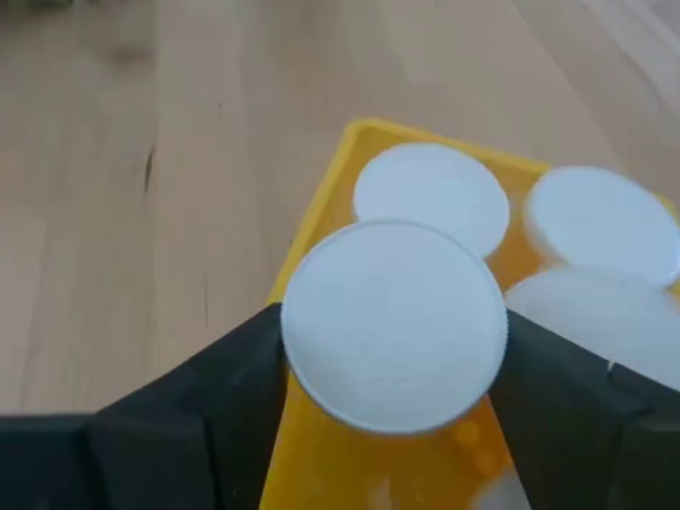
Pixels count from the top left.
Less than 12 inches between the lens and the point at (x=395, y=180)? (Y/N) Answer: Y
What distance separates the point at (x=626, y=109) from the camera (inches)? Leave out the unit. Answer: 10
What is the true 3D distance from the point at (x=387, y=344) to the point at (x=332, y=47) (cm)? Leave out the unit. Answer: 23
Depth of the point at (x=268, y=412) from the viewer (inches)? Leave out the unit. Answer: 3
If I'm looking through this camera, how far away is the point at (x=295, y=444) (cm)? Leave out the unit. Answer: 15
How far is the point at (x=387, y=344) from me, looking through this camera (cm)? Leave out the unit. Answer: 10
